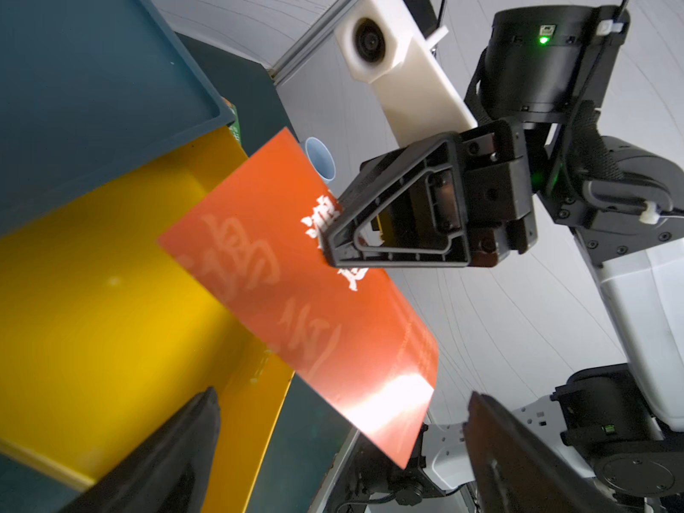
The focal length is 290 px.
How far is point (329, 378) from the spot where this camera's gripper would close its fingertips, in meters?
0.02

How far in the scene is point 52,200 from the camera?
11.4 cm

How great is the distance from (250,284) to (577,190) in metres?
0.19

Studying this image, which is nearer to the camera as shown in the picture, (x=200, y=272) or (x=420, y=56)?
(x=200, y=272)

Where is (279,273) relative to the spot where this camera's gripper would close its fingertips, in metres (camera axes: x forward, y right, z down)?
(0.013, -0.025, -0.043)

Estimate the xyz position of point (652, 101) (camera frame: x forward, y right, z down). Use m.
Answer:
(0.448, 0.495, -0.231)

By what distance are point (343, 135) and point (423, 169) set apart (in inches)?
23.76

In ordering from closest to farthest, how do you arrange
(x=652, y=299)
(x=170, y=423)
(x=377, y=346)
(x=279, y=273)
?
1. (x=170, y=423)
2. (x=279, y=273)
3. (x=377, y=346)
4. (x=652, y=299)

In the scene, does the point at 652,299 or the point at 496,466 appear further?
the point at 652,299

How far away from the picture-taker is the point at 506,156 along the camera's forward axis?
0.430 feet

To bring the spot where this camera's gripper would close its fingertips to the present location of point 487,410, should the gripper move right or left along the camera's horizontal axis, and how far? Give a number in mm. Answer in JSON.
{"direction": "right", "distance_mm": 41}

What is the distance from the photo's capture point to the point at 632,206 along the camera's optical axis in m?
0.17

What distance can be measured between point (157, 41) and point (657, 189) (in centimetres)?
31.1

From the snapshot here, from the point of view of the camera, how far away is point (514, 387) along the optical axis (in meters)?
0.68

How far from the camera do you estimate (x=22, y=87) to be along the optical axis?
12.2 cm

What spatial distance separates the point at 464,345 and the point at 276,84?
0.77 m

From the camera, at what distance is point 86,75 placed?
14.4cm

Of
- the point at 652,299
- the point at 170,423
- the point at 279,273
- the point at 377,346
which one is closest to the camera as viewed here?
the point at 170,423

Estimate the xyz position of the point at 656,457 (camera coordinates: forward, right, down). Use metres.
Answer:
(0.246, 0.271, 0.162)

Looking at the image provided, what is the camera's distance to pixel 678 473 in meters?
0.24

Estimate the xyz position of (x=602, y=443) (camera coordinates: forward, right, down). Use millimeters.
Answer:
(273, 250, 167)

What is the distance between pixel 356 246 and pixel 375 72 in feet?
0.25

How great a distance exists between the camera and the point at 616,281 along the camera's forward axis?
19.2 centimetres

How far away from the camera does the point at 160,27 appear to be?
0.18 m

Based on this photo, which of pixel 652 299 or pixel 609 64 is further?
pixel 652 299

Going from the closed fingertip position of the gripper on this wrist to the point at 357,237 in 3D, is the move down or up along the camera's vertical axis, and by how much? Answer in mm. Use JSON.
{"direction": "up", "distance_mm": 57}

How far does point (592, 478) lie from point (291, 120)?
2.616ft
